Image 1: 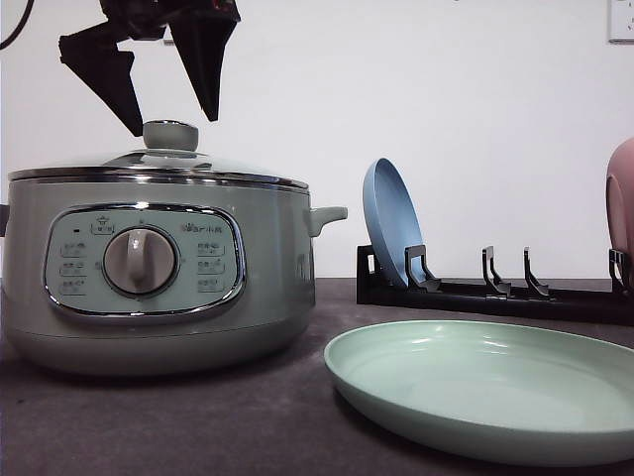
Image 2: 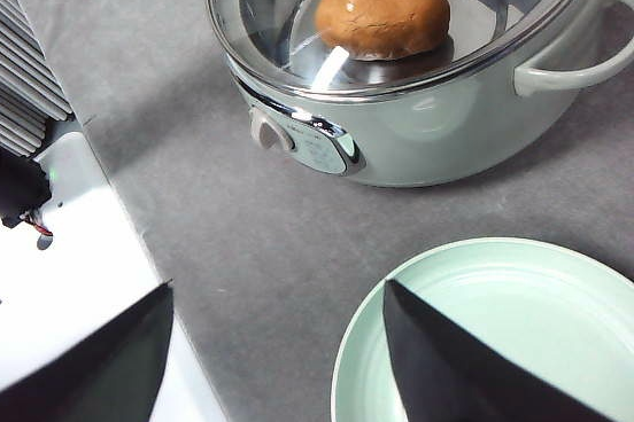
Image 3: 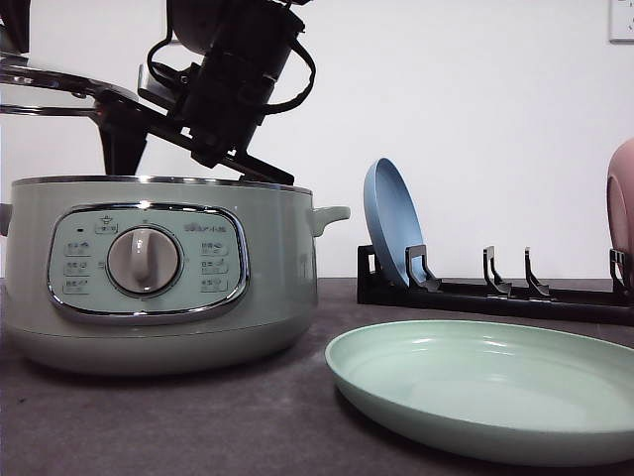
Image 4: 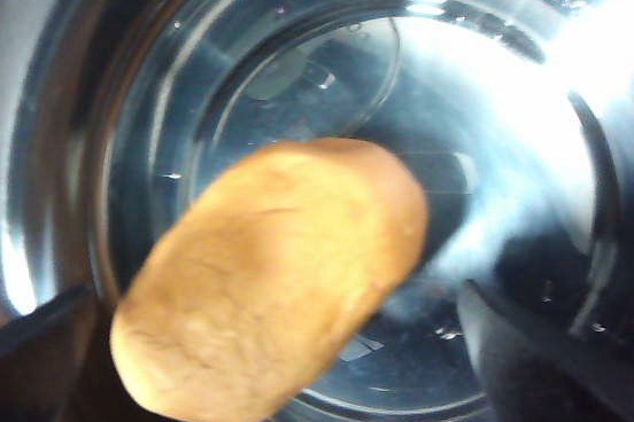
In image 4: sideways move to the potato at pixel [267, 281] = Left: 0.3 cm.
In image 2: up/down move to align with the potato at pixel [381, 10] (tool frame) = Up: 4.9 cm.
